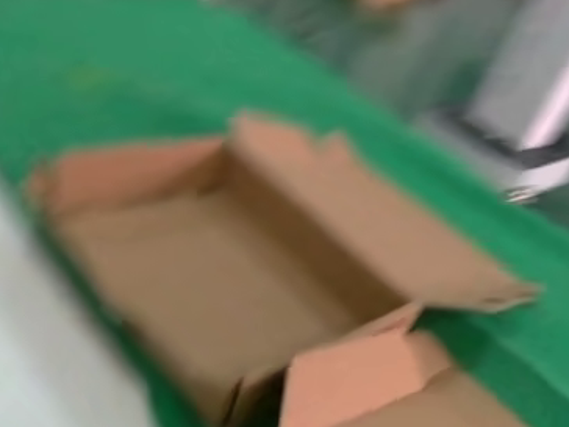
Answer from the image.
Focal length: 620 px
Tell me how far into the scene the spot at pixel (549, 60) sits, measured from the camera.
2.33 m
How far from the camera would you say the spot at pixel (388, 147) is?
0.81 m
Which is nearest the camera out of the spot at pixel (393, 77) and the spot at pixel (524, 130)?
The spot at pixel (524, 130)
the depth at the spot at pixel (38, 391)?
0.36 m
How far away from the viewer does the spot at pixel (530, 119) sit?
2.43 m
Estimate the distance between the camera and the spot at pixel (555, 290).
0.63 m
